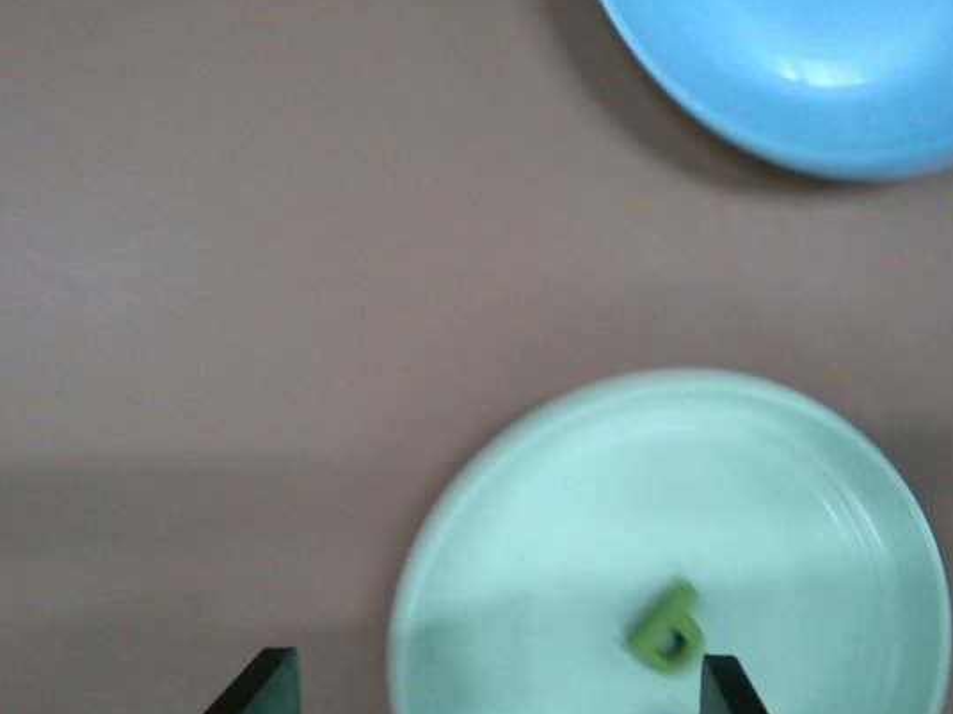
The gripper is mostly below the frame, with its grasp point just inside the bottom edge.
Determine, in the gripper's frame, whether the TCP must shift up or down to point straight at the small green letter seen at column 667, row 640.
Down
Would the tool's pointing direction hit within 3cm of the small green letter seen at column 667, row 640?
No
